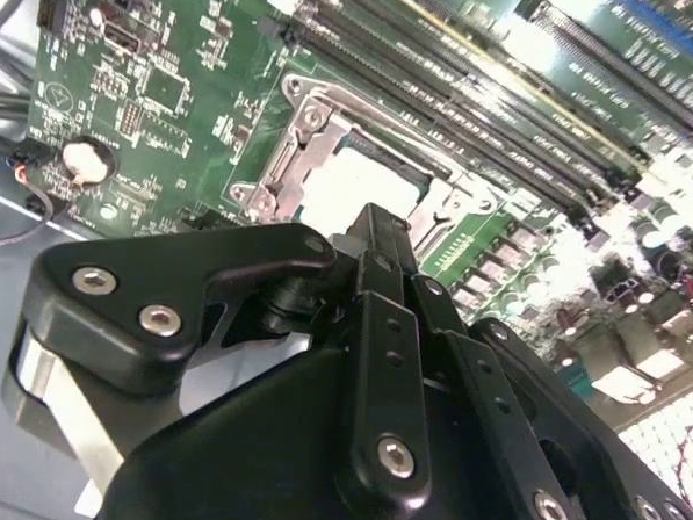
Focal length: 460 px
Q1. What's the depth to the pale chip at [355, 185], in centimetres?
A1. 19.6 centimetres

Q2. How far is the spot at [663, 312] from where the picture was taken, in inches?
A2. 8.4 inches

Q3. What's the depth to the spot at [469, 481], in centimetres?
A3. 7.3 centimetres

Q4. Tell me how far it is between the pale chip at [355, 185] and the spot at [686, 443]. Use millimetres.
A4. 178 millimetres

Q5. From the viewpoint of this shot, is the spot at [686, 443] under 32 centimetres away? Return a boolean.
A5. true

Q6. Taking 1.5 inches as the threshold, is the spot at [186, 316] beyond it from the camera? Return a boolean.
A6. true

